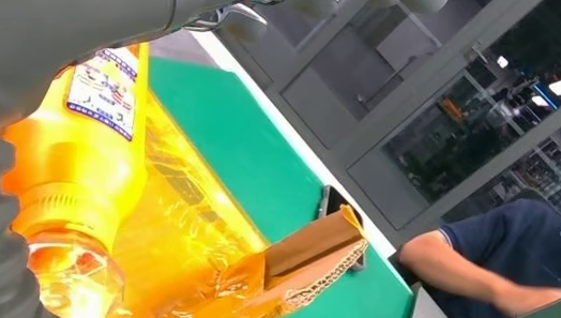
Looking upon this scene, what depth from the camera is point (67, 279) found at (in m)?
0.17

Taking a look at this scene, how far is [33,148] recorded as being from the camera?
204mm

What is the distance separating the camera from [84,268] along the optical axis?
17.8 centimetres

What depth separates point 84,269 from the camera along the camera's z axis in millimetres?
177

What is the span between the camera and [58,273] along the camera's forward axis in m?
0.17
